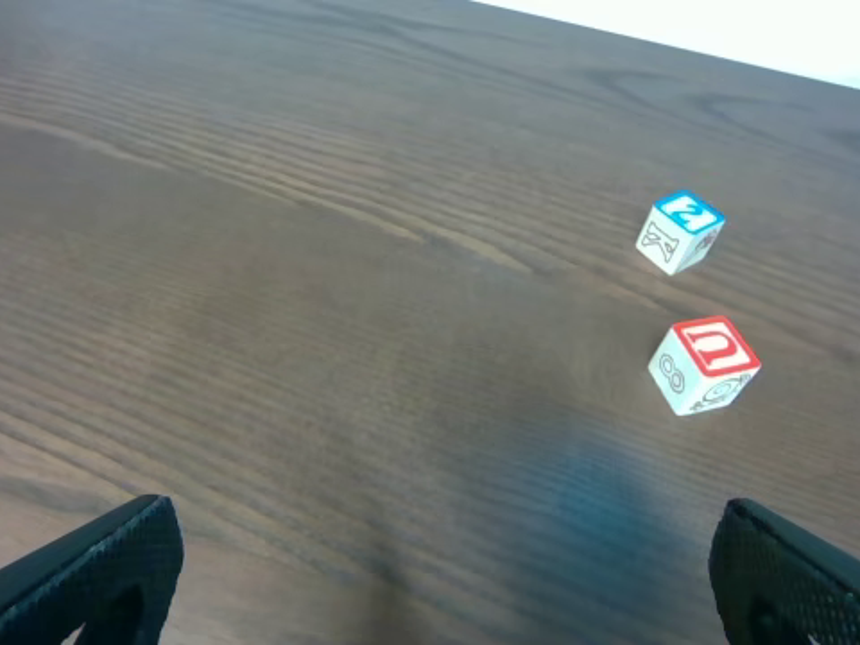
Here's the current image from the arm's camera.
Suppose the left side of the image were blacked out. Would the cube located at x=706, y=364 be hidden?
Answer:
No.
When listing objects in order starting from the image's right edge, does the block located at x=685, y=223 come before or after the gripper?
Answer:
Before.
